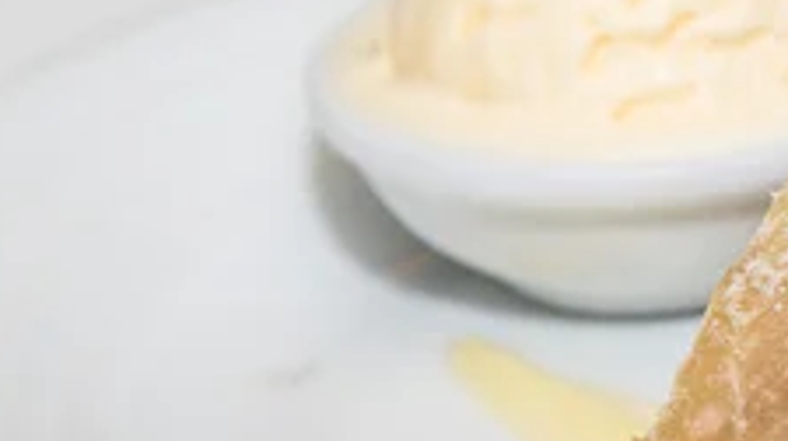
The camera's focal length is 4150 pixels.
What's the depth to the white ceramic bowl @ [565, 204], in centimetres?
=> 54.3 centimetres
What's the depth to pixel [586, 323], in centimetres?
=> 56.4 centimetres
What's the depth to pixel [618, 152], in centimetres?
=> 54.5 centimetres
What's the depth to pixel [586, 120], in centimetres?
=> 54.8 centimetres
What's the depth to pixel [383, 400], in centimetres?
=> 53.8 centimetres
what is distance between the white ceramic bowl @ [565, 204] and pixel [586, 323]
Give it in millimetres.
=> 26 millimetres
